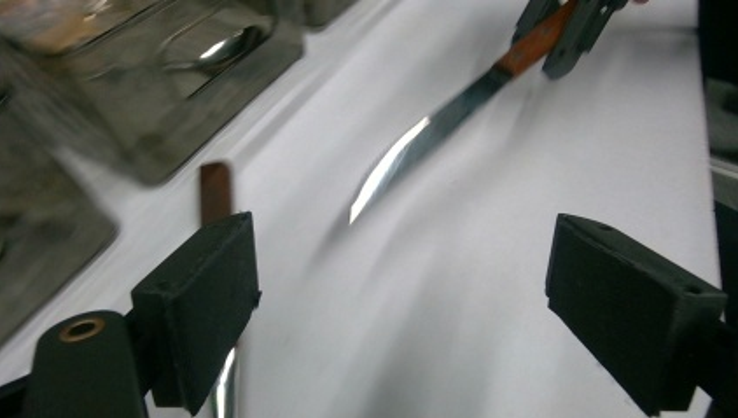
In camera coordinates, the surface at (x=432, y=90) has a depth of 0.25 metres.
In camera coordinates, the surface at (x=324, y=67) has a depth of 0.26 metres.
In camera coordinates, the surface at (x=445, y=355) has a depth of 0.15 metres.
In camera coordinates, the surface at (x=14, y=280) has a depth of 0.14 metres.
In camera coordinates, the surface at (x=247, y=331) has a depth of 0.16 metres.
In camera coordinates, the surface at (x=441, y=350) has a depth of 0.15 metres.
